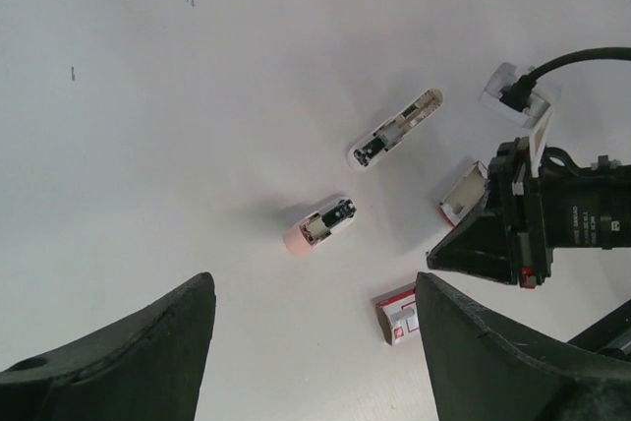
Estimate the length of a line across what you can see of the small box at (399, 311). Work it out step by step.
Actual size: about 4.5 cm
Edges: (393, 292), (408, 339)
Size in pixels = sqrt((408 - 393)^2 + (339 - 292)^2) = 49 px
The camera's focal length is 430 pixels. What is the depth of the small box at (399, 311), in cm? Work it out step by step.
Distance = focal length * actual size / size in pixels = 430 * 4.5 / 49 = 39.5 cm
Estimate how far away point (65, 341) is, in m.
0.314
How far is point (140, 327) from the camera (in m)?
0.095
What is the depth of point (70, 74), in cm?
35.1
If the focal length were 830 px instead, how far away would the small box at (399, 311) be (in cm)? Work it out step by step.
Distance = focal length * actual size / size in pixels = 830 * 4.5 / 49 = 76.2 cm
